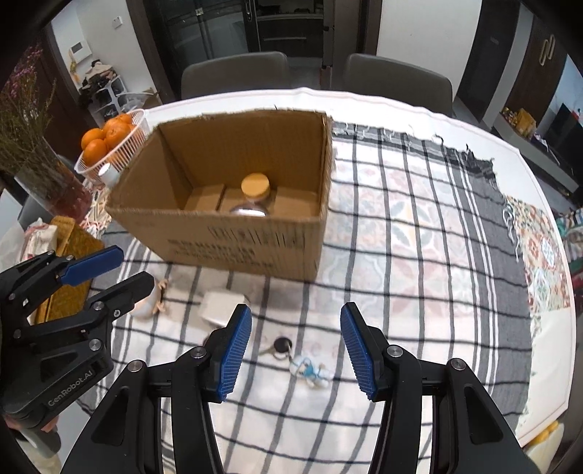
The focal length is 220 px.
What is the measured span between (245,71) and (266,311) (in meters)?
0.668

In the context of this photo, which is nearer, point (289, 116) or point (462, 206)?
point (289, 116)

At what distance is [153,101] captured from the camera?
3.909ft

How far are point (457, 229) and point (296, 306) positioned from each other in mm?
299

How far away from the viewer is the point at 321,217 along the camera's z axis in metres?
0.153

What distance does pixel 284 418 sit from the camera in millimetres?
216

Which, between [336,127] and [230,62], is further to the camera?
[230,62]

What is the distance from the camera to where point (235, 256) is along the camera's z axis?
0.232m

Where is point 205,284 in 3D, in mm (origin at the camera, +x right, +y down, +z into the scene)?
(-124, 47, 294)

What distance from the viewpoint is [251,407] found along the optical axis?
223 mm

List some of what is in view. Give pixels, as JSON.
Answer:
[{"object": "round white counter", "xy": [485, 135]}]

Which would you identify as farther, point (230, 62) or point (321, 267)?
point (230, 62)

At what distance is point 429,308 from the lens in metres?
0.264

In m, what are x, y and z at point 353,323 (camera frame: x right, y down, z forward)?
(0.025, 0.031, 0.092)

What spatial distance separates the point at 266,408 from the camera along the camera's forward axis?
0.222 m

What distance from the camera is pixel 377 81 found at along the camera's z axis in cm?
49.9

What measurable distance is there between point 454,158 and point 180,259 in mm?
582

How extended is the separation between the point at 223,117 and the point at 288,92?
1.358ft
